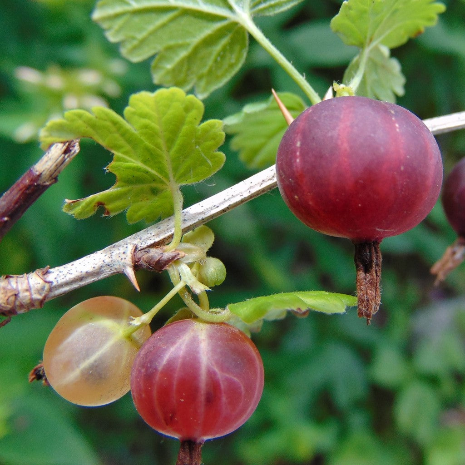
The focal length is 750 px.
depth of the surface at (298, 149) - 7 centimeters
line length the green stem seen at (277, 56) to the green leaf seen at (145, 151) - 2 centimeters
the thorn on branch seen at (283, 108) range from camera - 8 centimeters
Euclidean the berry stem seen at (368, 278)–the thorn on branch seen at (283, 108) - 2 centimeters
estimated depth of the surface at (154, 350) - 7 centimeters
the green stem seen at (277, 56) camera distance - 9 centimeters
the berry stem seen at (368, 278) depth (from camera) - 7 centimeters
